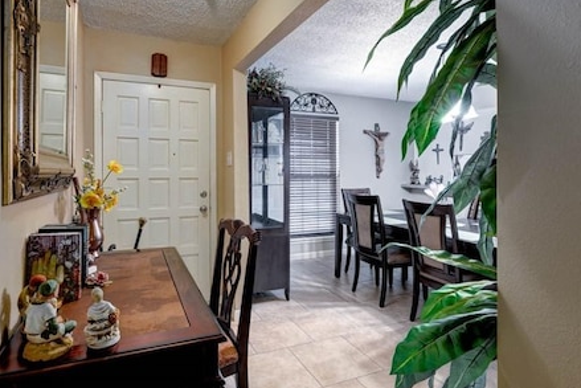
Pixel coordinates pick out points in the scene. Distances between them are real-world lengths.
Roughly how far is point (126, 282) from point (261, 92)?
2.26m

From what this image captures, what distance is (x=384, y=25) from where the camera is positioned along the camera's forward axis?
2.75 metres

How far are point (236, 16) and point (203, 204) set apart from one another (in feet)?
5.23

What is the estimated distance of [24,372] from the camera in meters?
0.74

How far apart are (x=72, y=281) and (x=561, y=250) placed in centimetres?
138

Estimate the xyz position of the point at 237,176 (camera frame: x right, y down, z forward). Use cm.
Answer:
(-47, -16, 278)

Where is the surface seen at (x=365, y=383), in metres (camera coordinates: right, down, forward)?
(0.42, 1.10, 2.10)

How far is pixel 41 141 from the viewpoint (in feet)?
3.62

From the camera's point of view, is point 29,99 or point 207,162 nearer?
point 29,99

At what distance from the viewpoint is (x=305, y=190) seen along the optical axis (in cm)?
488

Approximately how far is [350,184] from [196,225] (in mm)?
2877

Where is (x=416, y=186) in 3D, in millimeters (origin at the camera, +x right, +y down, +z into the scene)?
(1893, -152, 5416)

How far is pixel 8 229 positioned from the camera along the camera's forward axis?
87 centimetres

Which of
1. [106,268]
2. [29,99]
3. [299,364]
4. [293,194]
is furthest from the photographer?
[293,194]

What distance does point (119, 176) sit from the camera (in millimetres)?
2616

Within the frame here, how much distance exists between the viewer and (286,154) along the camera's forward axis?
3333 mm

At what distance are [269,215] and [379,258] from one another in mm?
1146

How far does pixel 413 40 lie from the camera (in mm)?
3102

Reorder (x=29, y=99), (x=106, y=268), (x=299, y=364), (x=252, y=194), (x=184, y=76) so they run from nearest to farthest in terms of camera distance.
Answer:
(x=29, y=99) → (x=106, y=268) → (x=299, y=364) → (x=184, y=76) → (x=252, y=194)

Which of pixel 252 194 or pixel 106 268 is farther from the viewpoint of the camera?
pixel 252 194

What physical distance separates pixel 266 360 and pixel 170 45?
2.57 m

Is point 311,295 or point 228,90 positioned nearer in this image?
point 228,90

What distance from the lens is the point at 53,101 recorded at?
1289 mm
